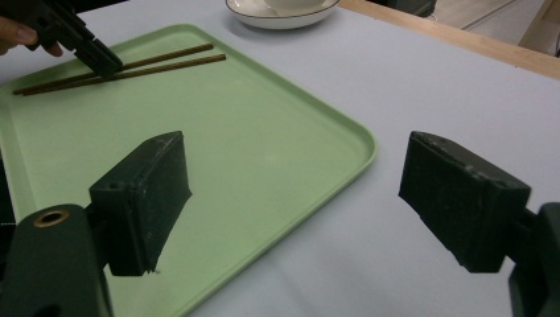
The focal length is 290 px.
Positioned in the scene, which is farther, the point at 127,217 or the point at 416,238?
the point at 416,238

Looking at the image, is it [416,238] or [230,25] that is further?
[230,25]

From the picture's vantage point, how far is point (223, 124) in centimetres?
28.7

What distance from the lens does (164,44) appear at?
417 mm

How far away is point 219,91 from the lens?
32.7 centimetres

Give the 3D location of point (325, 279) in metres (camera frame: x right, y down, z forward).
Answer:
(0.029, 0.077, 0.183)

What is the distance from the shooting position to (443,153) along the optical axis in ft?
0.280

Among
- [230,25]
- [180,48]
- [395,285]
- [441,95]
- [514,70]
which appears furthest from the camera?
[230,25]

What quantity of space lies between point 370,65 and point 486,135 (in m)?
0.151

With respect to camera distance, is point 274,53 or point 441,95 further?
point 274,53

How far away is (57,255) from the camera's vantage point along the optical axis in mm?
55

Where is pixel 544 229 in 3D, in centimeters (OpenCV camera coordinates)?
(5.9, 1.6, 6.3)

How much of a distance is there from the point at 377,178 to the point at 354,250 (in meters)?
0.067

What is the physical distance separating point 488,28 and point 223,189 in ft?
7.165

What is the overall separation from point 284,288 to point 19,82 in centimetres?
41.3

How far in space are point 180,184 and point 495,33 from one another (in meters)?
2.207

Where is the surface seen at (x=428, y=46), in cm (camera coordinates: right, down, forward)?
(19.5, -14.6, 37.3)

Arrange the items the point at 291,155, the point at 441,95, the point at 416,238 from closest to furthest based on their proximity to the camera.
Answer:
1. the point at 416,238
2. the point at 291,155
3. the point at 441,95

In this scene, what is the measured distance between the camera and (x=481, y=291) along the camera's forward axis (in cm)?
17.3

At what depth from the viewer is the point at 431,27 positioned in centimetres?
43.3

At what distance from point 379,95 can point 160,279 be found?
26.6 centimetres

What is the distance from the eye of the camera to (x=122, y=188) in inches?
2.66

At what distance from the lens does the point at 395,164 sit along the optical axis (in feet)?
0.799
